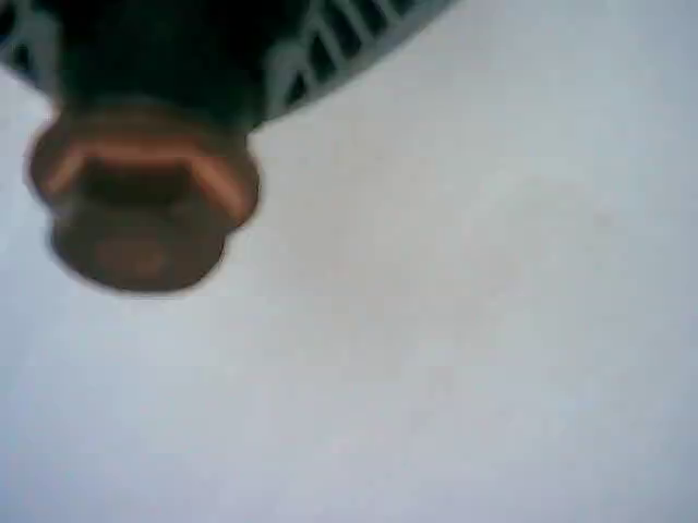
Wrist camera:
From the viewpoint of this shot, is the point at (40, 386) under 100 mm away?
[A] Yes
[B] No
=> [B] No
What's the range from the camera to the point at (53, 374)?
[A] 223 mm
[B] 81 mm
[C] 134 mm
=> [A] 223 mm
